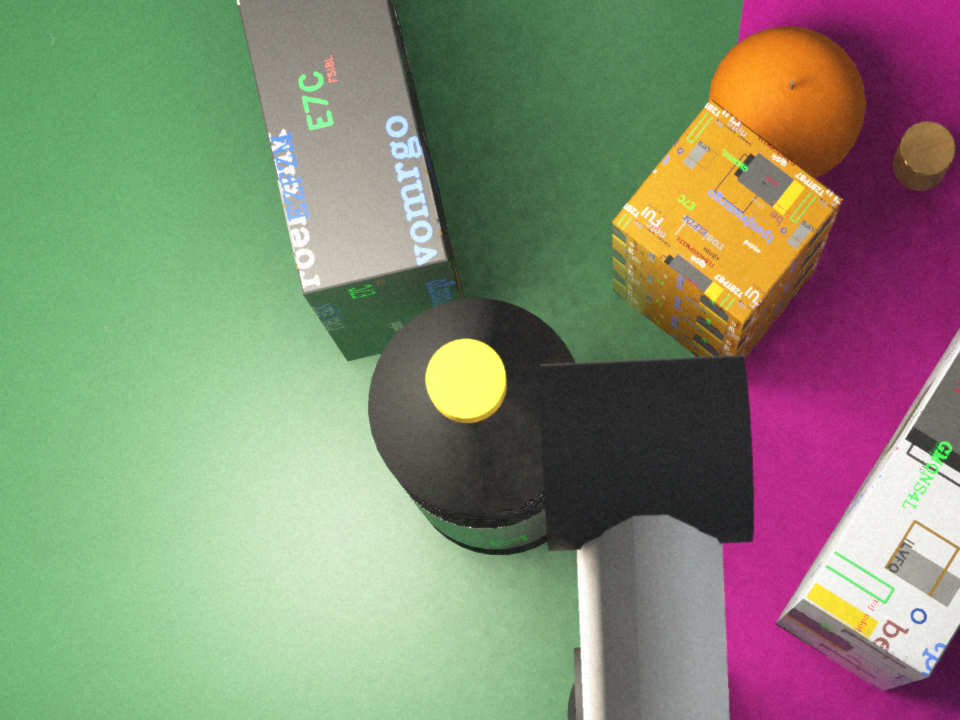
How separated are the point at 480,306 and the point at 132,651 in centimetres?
32.8

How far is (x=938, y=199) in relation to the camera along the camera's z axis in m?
1.393

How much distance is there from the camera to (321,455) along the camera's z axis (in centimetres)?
139.1

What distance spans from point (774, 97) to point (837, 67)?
0.035 m

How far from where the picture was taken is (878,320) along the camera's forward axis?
1386mm

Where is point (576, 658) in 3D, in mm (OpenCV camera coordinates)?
(41, 126, 1202)

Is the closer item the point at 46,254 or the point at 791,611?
the point at 791,611

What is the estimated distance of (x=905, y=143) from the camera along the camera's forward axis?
135.8cm

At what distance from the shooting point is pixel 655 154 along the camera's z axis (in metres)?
1.404

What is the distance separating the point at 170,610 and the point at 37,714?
0.267ft

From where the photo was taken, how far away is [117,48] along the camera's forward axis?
4.674 ft

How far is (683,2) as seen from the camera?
141.4 centimetres

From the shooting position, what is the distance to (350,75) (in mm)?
1210

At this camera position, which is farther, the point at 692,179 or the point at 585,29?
the point at 585,29

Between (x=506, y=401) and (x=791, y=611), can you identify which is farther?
(x=791, y=611)

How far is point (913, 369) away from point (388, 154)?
0.319 meters

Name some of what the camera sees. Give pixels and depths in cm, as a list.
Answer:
- bottle [468, 420]: 108.4 cm

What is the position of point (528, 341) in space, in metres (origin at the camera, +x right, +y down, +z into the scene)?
(0.019, -0.007, 1.135)
